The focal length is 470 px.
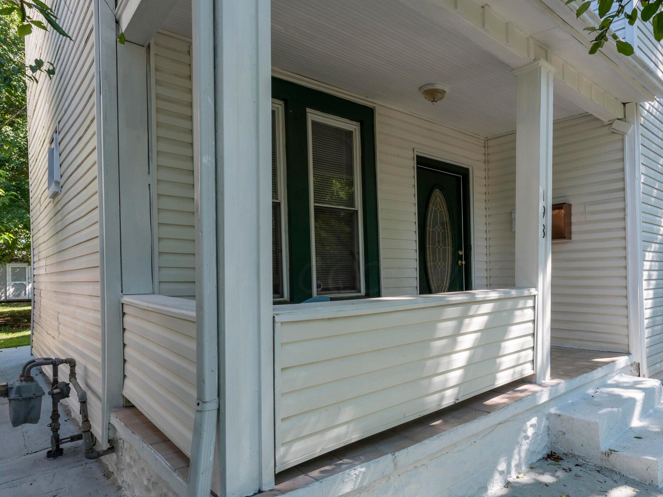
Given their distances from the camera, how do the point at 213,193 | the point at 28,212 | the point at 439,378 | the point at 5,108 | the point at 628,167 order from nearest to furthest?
the point at 213,193 < the point at 439,378 < the point at 628,167 < the point at 5,108 < the point at 28,212

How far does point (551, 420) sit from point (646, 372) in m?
1.88

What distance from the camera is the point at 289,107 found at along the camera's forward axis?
12.9 feet

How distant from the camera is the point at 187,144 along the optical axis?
3220 millimetres

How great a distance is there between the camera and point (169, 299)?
2.66 meters

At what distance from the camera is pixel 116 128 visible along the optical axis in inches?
120

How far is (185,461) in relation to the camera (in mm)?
2118

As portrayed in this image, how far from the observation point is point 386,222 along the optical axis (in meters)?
4.48

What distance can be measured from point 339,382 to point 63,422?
10.8 feet

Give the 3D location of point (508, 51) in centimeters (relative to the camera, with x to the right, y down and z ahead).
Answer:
(122, -134, 311)

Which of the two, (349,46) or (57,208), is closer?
(349,46)

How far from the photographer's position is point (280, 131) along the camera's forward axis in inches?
154

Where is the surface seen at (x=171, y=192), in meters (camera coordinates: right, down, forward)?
(-0.96, -0.34, 3.17)

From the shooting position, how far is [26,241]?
14110 mm

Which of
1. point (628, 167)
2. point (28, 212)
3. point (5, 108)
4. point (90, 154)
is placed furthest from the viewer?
point (28, 212)

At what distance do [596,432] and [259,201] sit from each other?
8.58ft

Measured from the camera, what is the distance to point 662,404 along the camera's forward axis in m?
3.46

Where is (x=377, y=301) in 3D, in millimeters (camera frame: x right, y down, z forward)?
(235, 262, 2256)

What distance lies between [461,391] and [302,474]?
3.64 feet

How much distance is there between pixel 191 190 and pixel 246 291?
165cm

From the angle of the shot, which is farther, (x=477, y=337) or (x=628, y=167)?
(x=628, y=167)

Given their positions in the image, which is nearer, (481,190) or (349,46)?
(349,46)

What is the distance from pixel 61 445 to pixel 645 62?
5.98m
